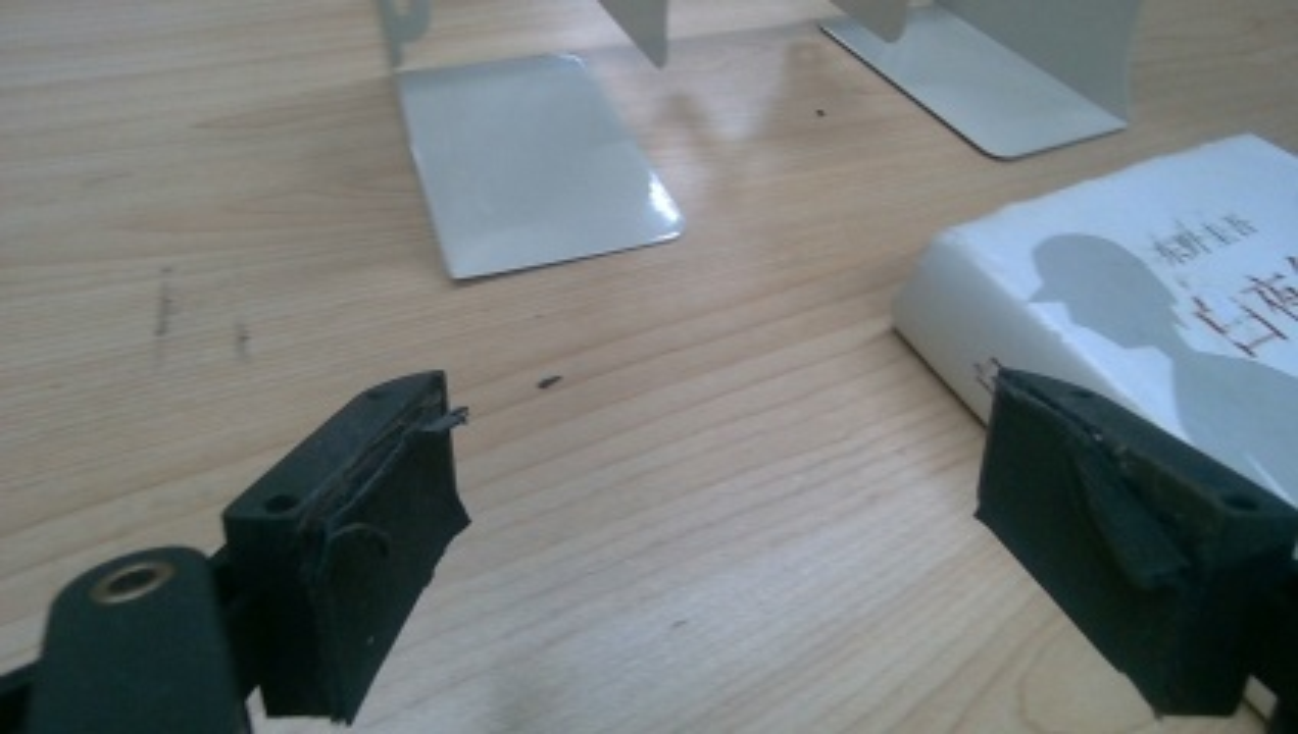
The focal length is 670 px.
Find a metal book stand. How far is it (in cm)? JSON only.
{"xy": [546, 194], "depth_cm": 23.8}
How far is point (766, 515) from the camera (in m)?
0.17
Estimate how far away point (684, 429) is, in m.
0.18
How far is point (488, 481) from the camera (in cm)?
16.7
